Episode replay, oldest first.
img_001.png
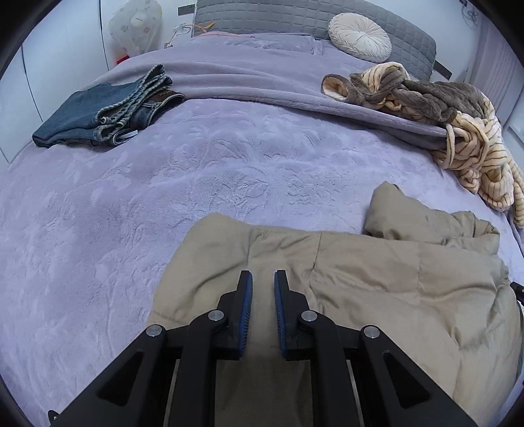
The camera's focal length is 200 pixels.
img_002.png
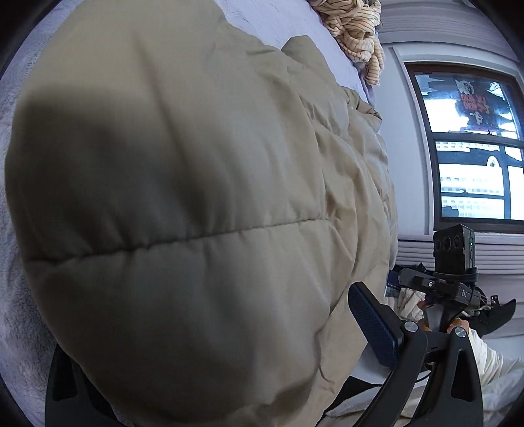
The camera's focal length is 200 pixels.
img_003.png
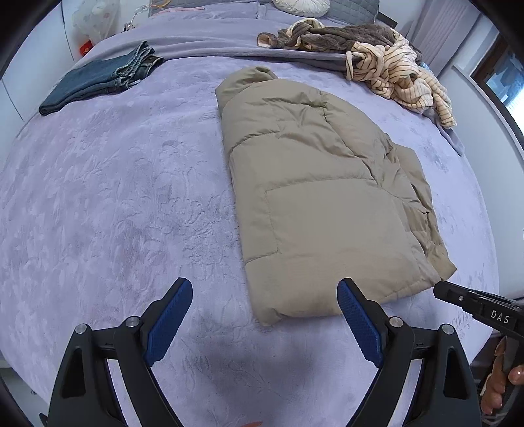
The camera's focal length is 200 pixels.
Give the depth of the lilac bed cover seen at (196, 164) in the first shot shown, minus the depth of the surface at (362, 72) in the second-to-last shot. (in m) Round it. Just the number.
-0.42
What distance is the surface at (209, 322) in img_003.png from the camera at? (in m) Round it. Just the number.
0.21
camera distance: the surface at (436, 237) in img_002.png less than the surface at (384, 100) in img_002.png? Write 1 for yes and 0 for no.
1
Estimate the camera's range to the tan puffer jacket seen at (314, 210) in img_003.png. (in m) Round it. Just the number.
0.18
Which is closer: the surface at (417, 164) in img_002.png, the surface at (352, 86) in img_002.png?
surface at (352, 86) in img_002.png
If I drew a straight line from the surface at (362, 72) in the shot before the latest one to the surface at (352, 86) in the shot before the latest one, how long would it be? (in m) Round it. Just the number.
0.37
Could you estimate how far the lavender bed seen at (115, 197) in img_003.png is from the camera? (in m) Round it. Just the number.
0.24
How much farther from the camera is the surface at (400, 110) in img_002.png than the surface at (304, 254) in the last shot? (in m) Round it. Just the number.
0.89
